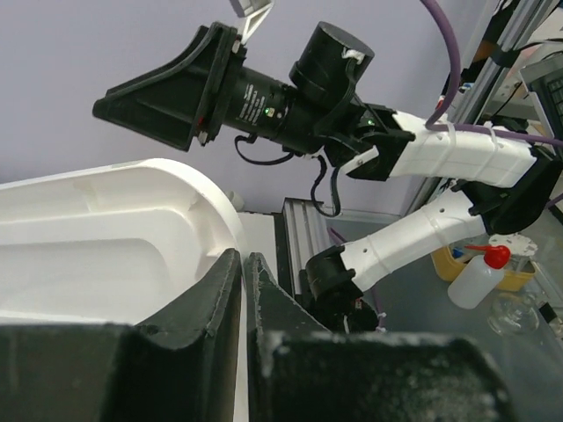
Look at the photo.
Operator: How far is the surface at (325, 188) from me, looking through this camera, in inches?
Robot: It's about 34.4 in away.
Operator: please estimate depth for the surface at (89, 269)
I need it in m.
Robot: The depth is 0.171 m.
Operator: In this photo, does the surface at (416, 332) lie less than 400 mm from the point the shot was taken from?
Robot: No
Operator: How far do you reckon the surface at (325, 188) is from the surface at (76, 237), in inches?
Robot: Around 29.1 in.
